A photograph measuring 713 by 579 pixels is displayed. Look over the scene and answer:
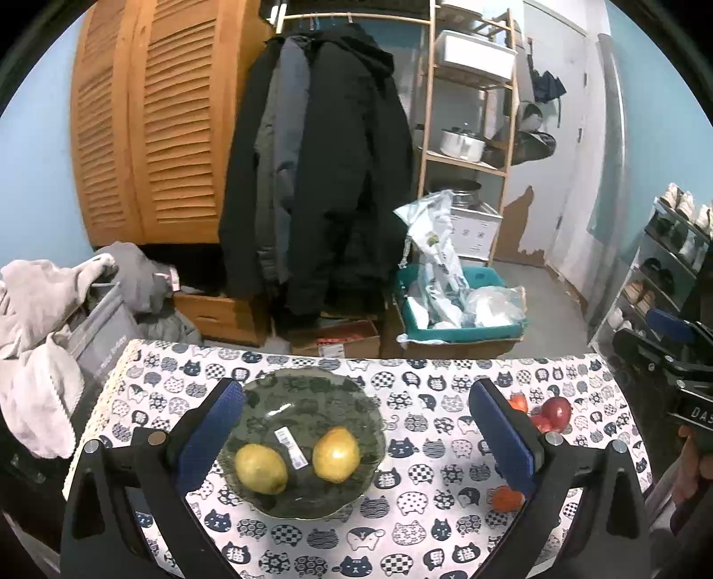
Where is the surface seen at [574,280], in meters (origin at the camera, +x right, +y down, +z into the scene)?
(1.544, -0.140, 1.456)

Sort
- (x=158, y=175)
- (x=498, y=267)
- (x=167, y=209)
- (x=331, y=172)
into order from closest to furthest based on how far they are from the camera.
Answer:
(x=331, y=172) → (x=158, y=175) → (x=167, y=209) → (x=498, y=267)

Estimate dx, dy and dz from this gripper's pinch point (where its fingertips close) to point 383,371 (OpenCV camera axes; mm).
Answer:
(51, 90, 334)

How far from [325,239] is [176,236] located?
0.502 metres

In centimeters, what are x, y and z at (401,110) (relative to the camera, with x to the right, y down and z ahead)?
(16.2, -65.8, 77.4)

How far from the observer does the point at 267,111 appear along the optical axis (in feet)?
1.588

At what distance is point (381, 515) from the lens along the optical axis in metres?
0.276

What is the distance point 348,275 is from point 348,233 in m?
0.113

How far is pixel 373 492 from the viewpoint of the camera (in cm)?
30.5

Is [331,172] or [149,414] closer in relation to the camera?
[149,414]

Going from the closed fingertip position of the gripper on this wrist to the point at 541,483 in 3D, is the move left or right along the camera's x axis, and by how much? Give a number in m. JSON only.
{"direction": "right", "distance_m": 0.050}

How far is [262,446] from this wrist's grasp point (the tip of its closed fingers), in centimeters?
27.4

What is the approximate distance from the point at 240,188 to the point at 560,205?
1975 millimetres

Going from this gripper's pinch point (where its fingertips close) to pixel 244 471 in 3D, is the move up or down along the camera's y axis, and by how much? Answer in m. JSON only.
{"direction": "down", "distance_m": 0.182}

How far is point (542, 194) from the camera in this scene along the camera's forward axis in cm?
142.0

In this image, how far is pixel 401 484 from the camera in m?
0.305

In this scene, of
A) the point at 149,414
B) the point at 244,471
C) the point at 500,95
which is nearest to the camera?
the point at 244,471

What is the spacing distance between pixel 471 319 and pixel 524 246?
1.428 meters

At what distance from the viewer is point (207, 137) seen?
1.737 feet

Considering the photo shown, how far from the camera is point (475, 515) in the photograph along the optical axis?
0.885 ft

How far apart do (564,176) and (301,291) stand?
74.35 inches

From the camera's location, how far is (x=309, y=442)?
37.4 centimetres

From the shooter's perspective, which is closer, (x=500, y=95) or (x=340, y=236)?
(x=340, y=236)

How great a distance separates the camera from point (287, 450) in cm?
36.0

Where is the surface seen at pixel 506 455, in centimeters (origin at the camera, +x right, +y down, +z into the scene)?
(5.0, 5.2, 7.0)

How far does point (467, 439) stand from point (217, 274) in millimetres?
936

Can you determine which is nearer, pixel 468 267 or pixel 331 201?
pixel 331 201
